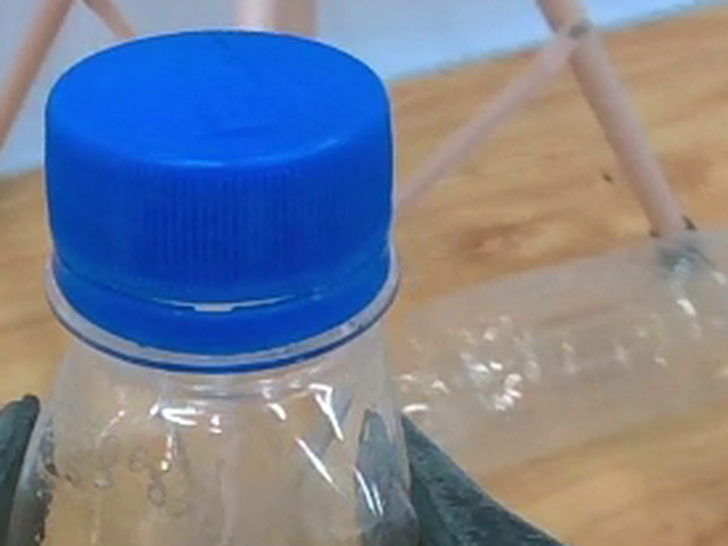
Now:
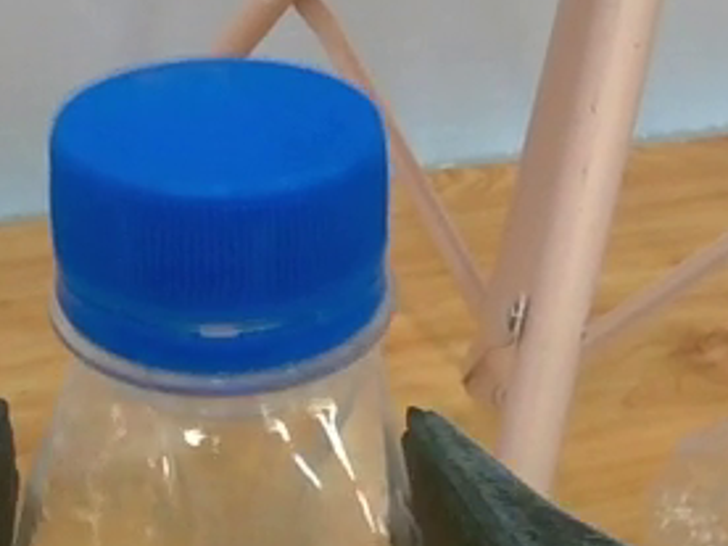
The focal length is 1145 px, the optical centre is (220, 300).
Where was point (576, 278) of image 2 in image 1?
hidden
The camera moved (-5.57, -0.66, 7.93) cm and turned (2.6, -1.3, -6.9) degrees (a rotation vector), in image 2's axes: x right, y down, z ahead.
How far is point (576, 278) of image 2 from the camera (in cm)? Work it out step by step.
Same point in image 1: hidden, so can't triangulate
Depth ≈ 22.8 cm
